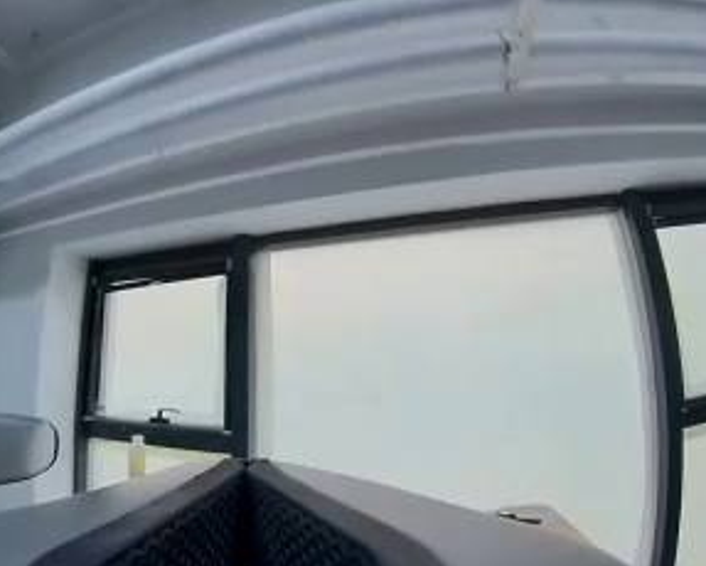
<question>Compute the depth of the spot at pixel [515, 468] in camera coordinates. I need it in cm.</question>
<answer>Depth: 130.3 cm.</answer>
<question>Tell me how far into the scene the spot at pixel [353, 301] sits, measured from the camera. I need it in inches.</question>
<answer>Around 60.1 in.</answer>
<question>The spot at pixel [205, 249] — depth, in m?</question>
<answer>The camera is 1.583 m from the spot at pixel [205, 249].</answer>
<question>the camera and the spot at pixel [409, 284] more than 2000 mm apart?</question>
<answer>No.</answer>
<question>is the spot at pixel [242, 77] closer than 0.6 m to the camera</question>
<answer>No.</answer>
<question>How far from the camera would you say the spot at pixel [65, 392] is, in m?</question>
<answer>Estimated at 1.374 m.</answer>
